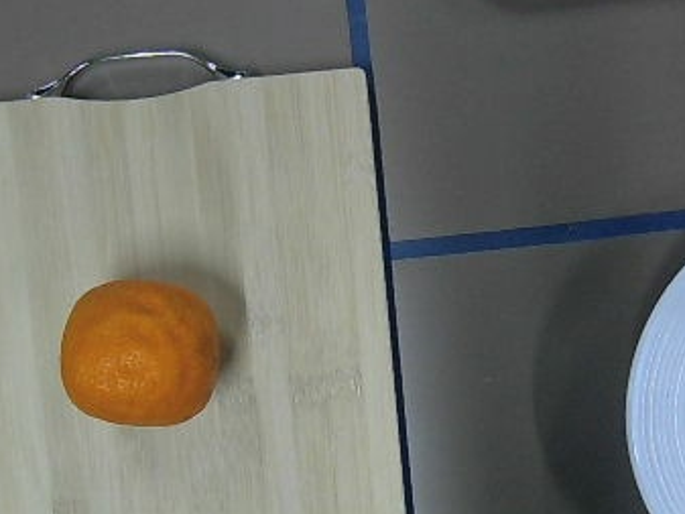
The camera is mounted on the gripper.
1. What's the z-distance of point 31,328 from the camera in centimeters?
approx. 50.3 cm
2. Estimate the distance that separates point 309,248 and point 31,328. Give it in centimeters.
approx. 15.4 cm
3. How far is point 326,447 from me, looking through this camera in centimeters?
approx. 49.5 cm
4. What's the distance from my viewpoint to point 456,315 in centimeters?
approx. 49.6 cm
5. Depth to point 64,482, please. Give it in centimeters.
approx. 50.4 cm
